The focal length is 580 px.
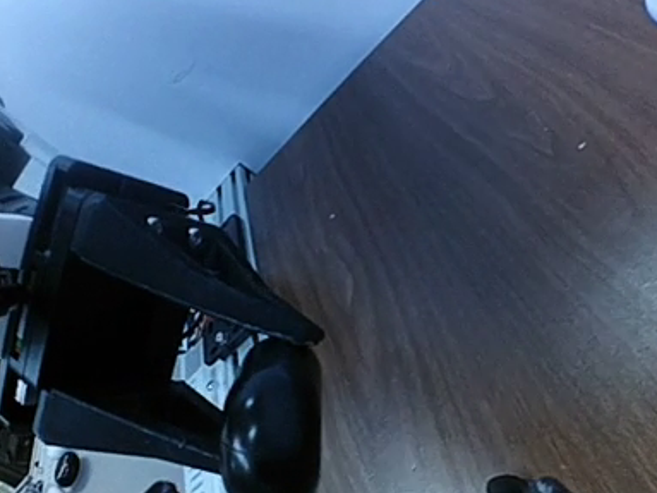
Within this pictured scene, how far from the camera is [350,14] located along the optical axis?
26.84 inches

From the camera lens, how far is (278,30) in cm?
67.7

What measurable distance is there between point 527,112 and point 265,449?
0.345 meters

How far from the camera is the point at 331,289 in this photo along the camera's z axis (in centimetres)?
47.2

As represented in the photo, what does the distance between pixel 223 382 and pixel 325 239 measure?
0.158 meters

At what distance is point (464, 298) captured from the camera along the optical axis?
0.358 meters

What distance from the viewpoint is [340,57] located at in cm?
71.1

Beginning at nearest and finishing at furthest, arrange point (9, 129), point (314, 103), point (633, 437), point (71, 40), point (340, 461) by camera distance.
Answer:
point (633, 437)
point (9, 129)
point (340, 461)
point (71, 40)
point (314, 103)

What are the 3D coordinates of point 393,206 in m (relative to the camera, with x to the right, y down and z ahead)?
(0.052, -0.032, 0.465)

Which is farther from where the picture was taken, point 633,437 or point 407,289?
point 407,289

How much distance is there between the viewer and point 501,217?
14.53 inches

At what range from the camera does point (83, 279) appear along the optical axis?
185 mm

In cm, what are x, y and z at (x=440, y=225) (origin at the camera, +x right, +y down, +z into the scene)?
(8.0, -1.4, 41.2)

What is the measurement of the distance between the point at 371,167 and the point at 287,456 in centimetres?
41.4

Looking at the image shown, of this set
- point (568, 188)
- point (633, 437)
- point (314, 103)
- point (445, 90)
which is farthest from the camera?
point (314, 103)

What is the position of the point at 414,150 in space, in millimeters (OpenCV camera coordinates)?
(72, -81, 483)

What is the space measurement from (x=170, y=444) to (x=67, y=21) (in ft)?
2.018

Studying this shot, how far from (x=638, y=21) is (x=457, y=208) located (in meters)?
0.192

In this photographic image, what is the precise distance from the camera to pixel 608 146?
32.6 cm

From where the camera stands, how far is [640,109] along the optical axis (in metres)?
0.318

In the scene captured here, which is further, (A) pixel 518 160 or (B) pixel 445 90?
(B) pixel 445 90

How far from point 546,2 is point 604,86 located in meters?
0.141

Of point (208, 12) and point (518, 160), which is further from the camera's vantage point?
point (208, 12)
